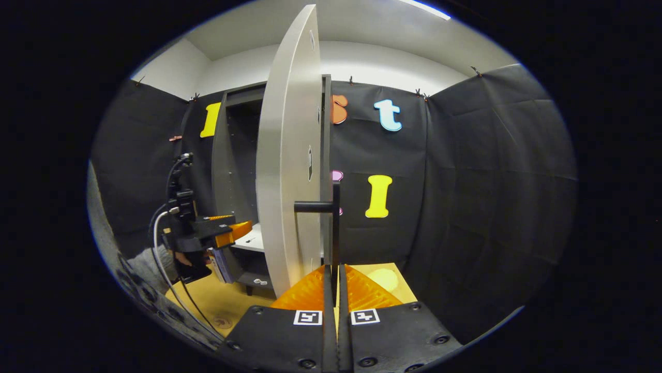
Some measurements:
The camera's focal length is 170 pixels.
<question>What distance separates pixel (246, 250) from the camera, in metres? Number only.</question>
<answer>0.656</answer>
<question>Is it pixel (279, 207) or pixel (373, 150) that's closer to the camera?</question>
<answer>pixel (279, 207)</answer>
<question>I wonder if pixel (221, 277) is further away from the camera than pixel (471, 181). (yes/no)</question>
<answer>no</answer>
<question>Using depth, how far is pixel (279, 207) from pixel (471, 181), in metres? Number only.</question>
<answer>1.016</answer>
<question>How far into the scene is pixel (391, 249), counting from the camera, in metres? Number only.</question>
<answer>1.141</answer>
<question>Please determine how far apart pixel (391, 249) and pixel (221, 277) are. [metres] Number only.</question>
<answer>1.158</answer>
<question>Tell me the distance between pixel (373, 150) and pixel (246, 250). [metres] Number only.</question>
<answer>0.992</answer>
